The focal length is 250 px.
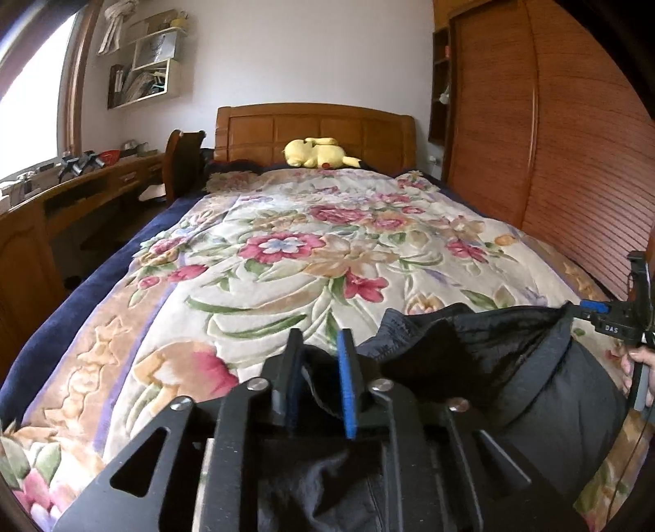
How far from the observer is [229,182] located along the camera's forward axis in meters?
1.14

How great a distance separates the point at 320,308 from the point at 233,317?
139mm

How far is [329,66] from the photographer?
52.39 inches

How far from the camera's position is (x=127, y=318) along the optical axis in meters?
0.33

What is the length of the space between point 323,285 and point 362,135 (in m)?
1.47

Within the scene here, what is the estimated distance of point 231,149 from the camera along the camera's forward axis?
4.634ft

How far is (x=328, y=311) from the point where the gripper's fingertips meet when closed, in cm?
26.8

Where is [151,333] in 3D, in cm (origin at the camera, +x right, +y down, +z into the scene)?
(-26.0, 9.0, 31.3)

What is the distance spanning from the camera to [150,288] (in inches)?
16.21

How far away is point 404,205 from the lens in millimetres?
985

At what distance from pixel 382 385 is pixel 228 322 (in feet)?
1.07

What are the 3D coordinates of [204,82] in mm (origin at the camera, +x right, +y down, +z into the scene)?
(-827, -1355, 1248)

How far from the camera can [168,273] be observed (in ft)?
1.52

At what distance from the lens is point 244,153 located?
143.2 centimetres

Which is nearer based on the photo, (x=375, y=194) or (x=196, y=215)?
(x=196, y=215)

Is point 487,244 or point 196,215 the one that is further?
point 196,215

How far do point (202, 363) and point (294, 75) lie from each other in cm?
183.5

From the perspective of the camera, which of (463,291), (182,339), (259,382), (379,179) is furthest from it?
(379,179)

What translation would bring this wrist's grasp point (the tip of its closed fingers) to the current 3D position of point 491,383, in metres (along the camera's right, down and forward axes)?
(0.196, 0.091, 0.090)

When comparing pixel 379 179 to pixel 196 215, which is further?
pixel 379 179

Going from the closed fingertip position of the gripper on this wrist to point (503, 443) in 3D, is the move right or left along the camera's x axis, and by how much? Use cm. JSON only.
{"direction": "right", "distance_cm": 4.8}

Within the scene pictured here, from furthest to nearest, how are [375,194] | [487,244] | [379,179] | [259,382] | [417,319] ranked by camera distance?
[379,179] → [375,194] → [487,244] → [417,319] → [259,382]

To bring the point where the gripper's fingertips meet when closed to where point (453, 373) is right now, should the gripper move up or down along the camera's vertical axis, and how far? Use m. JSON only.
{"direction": "down", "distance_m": 0.072}

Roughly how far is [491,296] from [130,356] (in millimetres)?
654

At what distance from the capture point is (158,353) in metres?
0.28

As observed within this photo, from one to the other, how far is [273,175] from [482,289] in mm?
1152

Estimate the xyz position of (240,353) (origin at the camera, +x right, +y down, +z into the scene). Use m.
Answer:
(-0.105, 0.103, 0.303)
